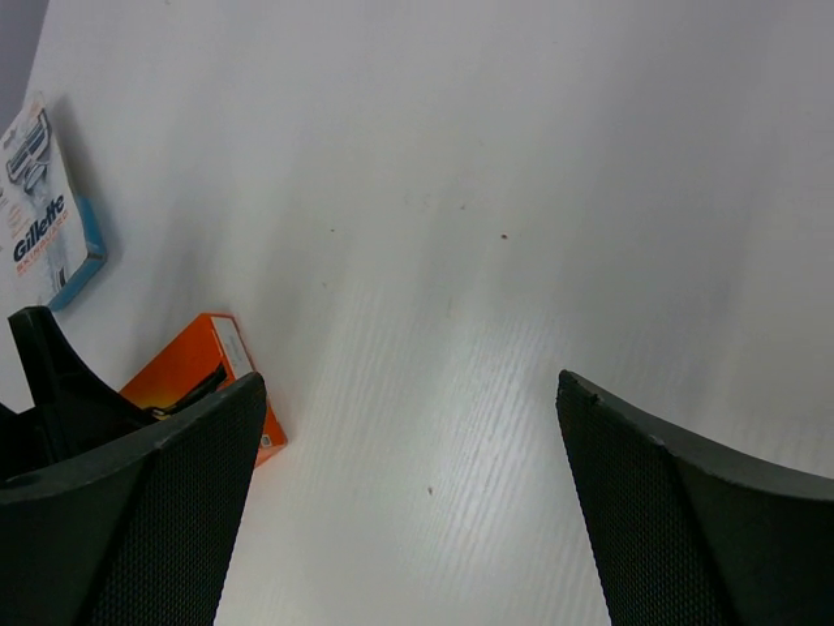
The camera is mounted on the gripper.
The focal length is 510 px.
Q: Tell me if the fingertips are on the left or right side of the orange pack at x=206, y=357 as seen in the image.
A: Right.
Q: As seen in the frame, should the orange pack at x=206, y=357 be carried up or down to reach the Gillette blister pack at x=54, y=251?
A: Up.
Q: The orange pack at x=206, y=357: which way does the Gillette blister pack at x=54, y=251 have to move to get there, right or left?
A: Right.
